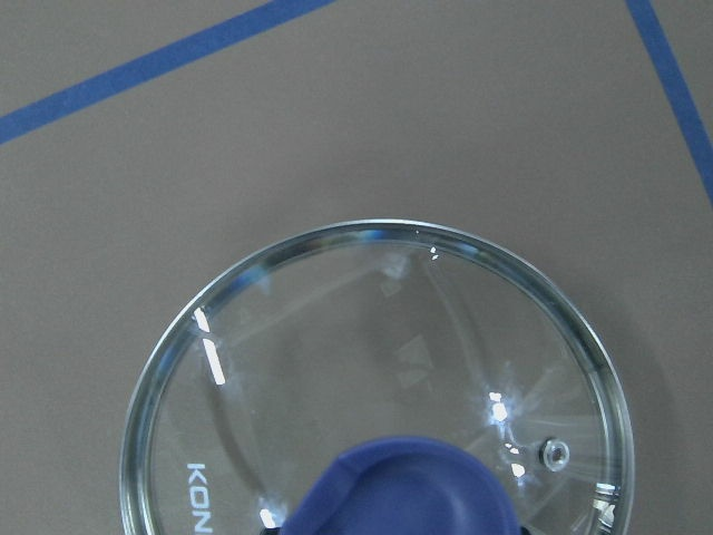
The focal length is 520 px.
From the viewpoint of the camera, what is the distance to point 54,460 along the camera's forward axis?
0.213 meters

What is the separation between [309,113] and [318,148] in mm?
15

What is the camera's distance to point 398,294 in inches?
8.09

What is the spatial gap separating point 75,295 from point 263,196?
0.286ft

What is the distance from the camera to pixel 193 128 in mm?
211

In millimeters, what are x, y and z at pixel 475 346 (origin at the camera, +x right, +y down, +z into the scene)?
(47, 30, 206)

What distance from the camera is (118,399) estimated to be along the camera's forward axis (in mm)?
214

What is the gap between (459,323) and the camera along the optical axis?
0.206 meters

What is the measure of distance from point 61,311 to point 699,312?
0.884 feet

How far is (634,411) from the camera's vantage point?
223mm

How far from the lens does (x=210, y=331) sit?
0.646ft

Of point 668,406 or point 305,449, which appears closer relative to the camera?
point 305,449

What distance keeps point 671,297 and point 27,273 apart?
0.888 ft

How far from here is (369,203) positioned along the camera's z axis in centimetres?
21.6

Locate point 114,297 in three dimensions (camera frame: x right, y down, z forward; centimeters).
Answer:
(-10.0, 1.1, 21.2)

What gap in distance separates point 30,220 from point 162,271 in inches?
2.23

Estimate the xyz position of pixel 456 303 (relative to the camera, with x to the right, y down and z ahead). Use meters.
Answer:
(0.040, 0.014, 0.205)

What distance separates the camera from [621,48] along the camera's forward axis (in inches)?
8.60

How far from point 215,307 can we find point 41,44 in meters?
0.129
